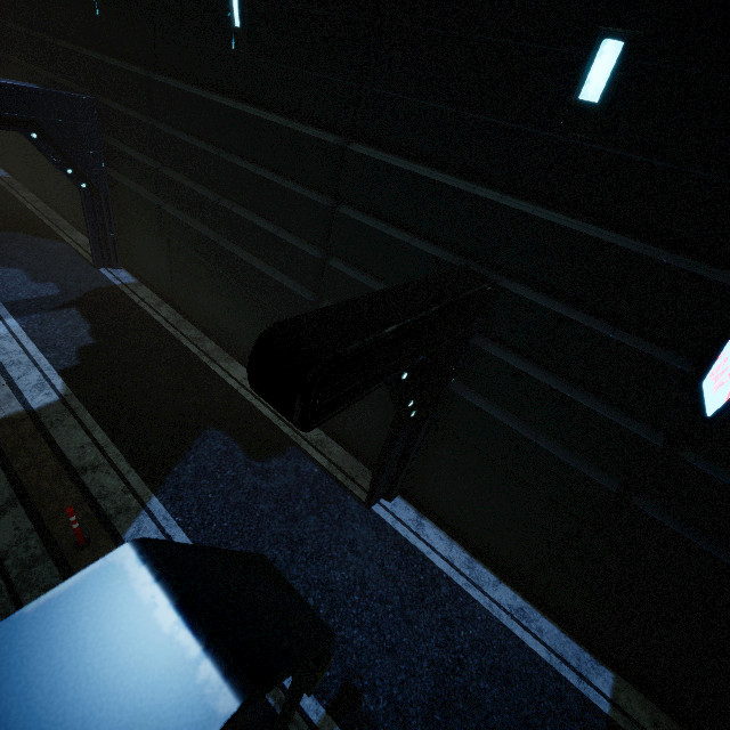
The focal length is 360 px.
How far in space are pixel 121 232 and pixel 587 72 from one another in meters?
13.6

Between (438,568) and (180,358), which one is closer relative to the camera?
(438,568)

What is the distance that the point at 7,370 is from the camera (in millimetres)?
8086

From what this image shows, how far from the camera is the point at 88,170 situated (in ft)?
34.9

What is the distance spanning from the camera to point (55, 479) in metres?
6.36

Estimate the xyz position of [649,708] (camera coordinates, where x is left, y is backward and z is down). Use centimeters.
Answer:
(-442, -567, 534)

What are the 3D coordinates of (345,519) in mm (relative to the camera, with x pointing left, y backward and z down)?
(386, -7051, 2986)

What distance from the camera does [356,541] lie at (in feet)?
22.1

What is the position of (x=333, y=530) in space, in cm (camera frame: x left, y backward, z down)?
(59, -681, 310)

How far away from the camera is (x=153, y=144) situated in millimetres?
9117

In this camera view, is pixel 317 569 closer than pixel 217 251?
Yes

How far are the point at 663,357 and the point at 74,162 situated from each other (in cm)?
1429

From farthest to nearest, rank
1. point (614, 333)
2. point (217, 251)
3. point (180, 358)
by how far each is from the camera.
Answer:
1. point (180, 358)
2. point (217, 251)
3. point (614, 333)

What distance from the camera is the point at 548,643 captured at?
20.0ft

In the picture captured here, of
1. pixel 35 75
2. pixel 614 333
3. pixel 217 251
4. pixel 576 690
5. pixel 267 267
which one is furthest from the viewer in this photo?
pixel 35 75

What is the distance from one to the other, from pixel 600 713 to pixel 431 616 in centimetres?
272

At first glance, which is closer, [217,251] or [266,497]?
[266,497]

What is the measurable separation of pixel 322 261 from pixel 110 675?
273 inches

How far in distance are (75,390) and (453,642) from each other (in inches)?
352

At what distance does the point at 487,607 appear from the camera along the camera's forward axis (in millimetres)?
6340

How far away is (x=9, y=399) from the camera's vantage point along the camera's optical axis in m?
7.43

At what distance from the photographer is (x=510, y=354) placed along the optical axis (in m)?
5.34

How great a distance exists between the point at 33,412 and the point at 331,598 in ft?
22.8
